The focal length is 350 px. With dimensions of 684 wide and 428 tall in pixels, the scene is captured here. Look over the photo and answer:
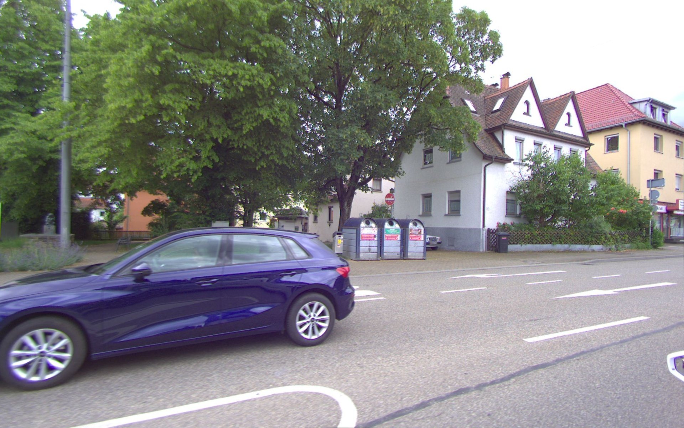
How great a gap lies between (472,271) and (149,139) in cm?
1454

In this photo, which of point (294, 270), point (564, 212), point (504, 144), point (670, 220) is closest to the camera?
point (294, 270)

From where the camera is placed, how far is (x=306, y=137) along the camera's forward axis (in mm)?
15051

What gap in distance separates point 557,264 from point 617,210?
1115 centimetres

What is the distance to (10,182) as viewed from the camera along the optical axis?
663 inches

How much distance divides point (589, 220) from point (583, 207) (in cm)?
213

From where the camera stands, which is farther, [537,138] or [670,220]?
[670,220]

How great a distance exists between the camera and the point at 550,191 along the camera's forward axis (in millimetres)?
18192

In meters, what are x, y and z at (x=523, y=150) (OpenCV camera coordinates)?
(10.88, -3.88, 21.38)

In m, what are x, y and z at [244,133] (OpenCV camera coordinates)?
(-3.74, -2.98, 13.07)

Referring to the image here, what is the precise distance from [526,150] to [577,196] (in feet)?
14.0

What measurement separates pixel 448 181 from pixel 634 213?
11424mm

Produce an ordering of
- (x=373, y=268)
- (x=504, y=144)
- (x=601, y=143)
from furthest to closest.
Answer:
(x=601, y=143)
(x=504, y=144)
(x=373, y=268)

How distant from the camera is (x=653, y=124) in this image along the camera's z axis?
93.4 feet

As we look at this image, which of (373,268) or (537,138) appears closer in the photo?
(373,268)

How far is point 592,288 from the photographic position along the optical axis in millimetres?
8182

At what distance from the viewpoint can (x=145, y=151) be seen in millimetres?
14317

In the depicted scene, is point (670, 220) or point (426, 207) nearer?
point (426, 207)

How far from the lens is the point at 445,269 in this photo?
1201cm

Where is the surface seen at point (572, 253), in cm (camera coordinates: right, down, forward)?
(1133, 173, 1744)

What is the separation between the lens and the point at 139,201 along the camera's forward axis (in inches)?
1564

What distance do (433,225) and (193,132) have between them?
1568cm

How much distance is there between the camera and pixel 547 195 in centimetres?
1897
